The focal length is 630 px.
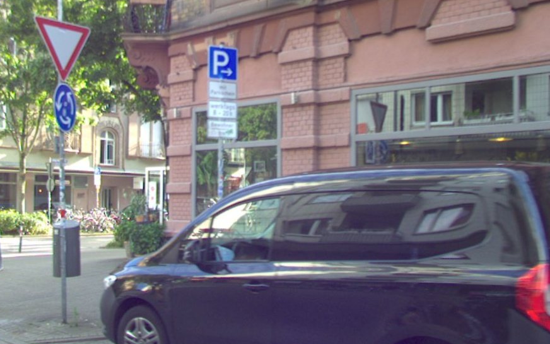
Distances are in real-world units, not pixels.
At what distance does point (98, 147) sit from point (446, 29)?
102 feet

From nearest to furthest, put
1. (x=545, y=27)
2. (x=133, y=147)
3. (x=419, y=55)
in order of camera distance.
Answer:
(x=545, y=27), (x=419, y=55), (x=133, y=147)

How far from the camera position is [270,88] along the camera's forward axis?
10616 millimetres

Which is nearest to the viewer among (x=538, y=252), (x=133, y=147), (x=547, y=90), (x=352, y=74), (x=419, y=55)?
(x=538, y=252)

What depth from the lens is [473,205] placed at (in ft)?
13.0

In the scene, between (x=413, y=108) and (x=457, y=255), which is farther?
(x=413, y=108)

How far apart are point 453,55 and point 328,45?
76.4 inches

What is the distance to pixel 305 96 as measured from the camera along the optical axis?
10184 mm

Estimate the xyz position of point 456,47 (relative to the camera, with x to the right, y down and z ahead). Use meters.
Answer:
(2.46, -1.66, 9.02)

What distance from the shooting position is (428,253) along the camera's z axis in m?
4.07

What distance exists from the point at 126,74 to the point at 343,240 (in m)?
19.2

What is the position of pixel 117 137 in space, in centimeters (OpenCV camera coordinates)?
(-983, -210, 3851)

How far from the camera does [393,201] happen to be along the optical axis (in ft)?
14.1

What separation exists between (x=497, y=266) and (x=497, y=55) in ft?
18.1

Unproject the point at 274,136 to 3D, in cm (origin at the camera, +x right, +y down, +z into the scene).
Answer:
(-4, -58, 1057)

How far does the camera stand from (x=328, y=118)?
1013cm

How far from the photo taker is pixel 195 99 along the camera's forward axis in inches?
462

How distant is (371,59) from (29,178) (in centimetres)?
2785

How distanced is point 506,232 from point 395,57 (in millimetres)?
6017

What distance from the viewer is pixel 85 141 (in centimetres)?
3633

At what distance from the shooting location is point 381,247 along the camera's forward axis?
4239 mm

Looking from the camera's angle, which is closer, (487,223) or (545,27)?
(487,223)

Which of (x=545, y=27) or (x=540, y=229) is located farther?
(x=545, y=27)
